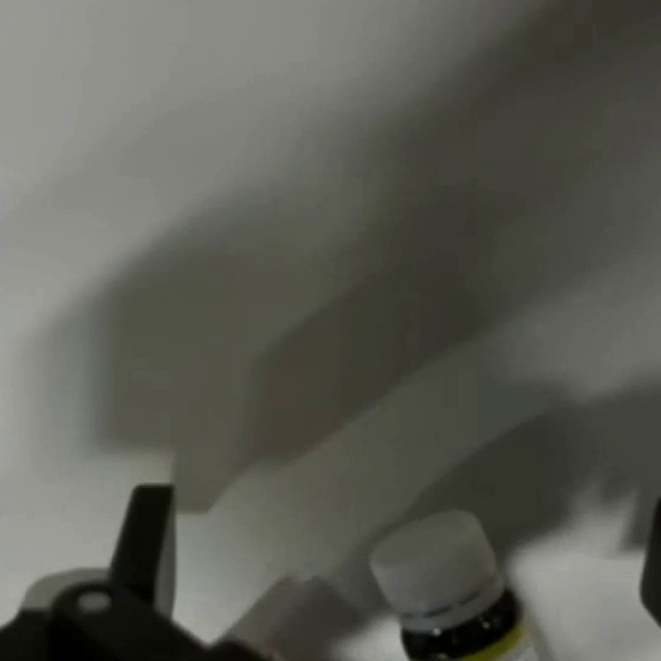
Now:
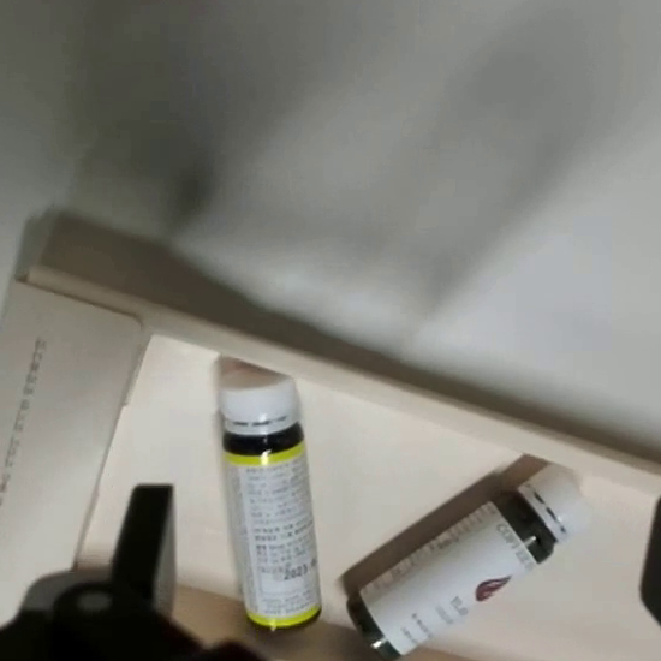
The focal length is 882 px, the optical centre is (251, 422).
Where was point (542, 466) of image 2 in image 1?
out of view
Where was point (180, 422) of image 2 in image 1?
out of view
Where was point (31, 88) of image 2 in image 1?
hidden
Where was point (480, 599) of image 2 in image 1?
out of view
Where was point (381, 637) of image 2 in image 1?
out of view
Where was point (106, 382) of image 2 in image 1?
out of view
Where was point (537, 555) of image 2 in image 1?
out of view
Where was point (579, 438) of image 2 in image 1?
out of view
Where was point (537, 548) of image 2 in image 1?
out of view
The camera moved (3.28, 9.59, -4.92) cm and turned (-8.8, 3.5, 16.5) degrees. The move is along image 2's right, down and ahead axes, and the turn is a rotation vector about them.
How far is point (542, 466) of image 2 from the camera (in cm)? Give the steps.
In image 1: out of view, so can't triangulate
Depth by eye ≈ 28.2 cm
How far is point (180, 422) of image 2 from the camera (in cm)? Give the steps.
In image 1: out of view, so can't triangulate
Depth by eye ≈ 26.6 cm
